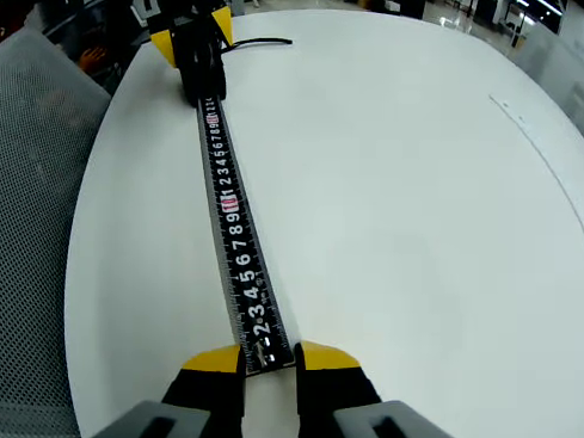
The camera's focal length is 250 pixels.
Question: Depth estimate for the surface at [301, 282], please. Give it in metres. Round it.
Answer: about 0.15 metres

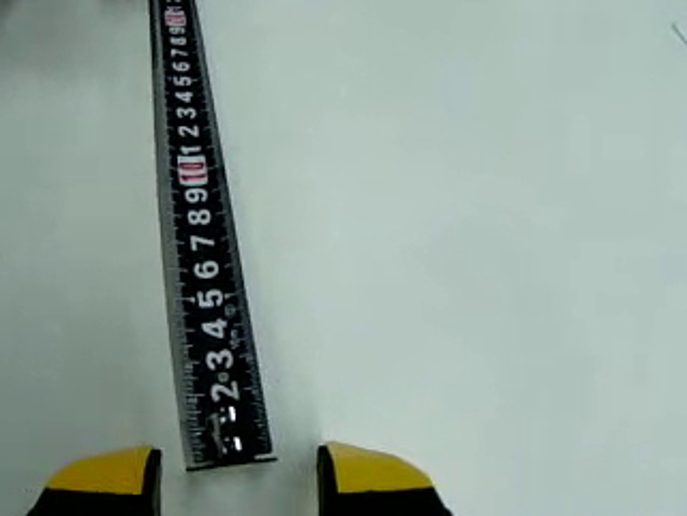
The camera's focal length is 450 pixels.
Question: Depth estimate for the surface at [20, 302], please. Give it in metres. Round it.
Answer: about 0.14 metres

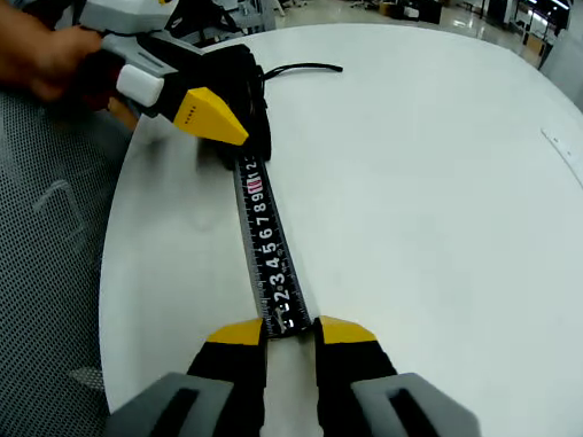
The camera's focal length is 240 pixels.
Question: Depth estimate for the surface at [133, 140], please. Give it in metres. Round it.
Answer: about 0.24 metres

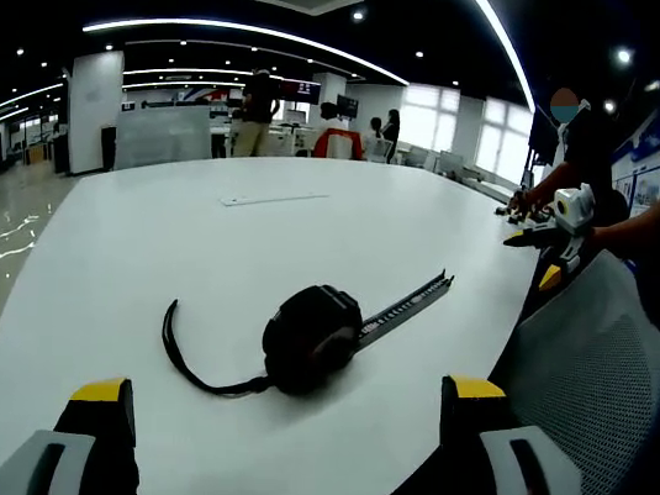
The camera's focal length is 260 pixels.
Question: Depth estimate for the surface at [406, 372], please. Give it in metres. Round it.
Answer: about 0.24 metres

